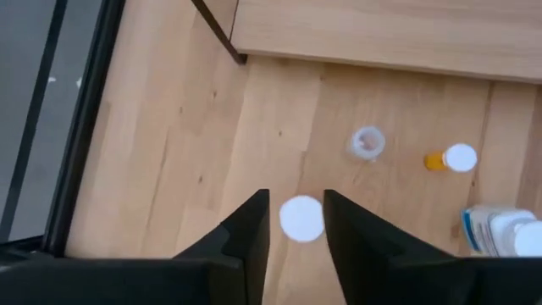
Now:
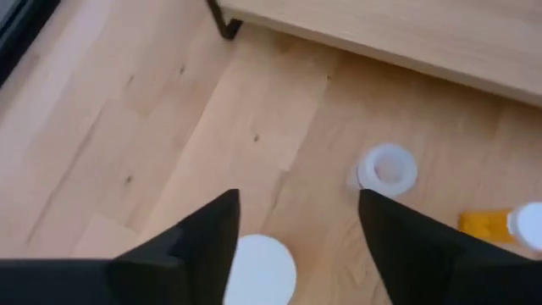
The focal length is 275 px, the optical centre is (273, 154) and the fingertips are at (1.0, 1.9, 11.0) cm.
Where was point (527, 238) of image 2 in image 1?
[452, 166]
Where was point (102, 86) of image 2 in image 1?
[162, 118]
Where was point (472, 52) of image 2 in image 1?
[413, 49]
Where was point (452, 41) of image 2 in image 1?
[399, 44]
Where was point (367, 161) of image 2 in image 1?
[355, 138]
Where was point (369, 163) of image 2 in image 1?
[356, 139]
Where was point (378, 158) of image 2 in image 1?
[361, 135]
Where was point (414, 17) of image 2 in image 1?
[371, 30]
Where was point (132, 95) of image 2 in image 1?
[185, 120]
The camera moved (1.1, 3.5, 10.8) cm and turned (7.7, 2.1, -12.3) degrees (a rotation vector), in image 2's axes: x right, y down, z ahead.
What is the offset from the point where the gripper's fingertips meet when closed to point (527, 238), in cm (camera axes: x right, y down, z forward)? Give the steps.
In image 1: (452, 166)
Lens distortion: small
Corrected for the turn = (452, 166) rotated by (-7.7, -2.1, 12.3) degrees = (432, 240)
Shift in x = 432 - 527 = -95 px
Pixels from centre = 432 - 273 = 159 px
Depth = (focal length × move right - pixels from centre × move ahead) / shift = (275 × 1.1 - 159 × 10.8) / (-95) = (302.5 - 1717.2) / (-95) = -1414.7 / (-95) = 14.9 cm
Right of the camera = (x - centre x) × depth / focal length = (527 - 273) × 14.9 / 275 = 13.8 cm
Down from the camera = (y - centre y) × depth / focal length = (238 - 154) × 14.9 / 275 = 4.6 cm
Offset = (right, down, depth) - fingertips = (13.8, 4.6, 14.9) - (1.0, 1.9, 11.0) = (12.8, 2.7, 3.9) cm
If I closed now, would that point be between the fingertips? no
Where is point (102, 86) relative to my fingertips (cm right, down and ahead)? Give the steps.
In image 1: (162, 118)
Lens distortion: small
Corrected for the turn = (162, 118) rotated by (-7.7, -2.1, 12.3) degrees = (158, 131)
Shift in x = 158 - 102 = 56 px
Pixels from centre = 158 - 273 = -115 px
Depth = (focal length × move right - pixels from centre × move ahead) / shift = (275 × 1.1 - (-115) × 10.8) / 56 = (302.5 - (-1242)) / 56 = 1544.5 / 56 = 27.6 cm
Right of the camera = (x - centre x) × depth / focal length = (102 - 273) × 27.6 / 275 = -17.2 cm
Down from the camera = (y - centre y) × depth / focal length = (86 - 154) × 27.6 / 275 = -6.8 cm
Offset = (right, down, depth) - fingertips = (-17.2, -6.8, 27.6) - (1.0, 1.9, 11.0) = (-18.2, -8.7, 16.6) cm
If I closed now, would that point be between the fingertips? no
